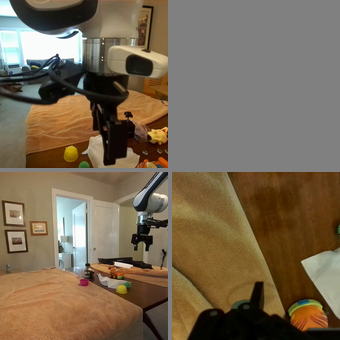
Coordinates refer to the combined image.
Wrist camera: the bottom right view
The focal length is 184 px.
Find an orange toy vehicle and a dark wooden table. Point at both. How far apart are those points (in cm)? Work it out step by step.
Orange toy vehicle: at (308, 318), depth ≈ 36.3 cm
Dark wooden table: at (278, 221), depth ≈ 35.2 cm
Offset in the image plane ≈ 19.7 cm
Depth offset = 36.3 - 35.2 = 1.1 cm
Total distance = sqrt(offset in the image plane^2 + depth offset^2) = sqrt(19.7^2 + 1.1^2) = 19.7 cm
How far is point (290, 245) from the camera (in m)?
0.368
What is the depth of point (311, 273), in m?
0.387
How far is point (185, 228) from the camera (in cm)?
33.3
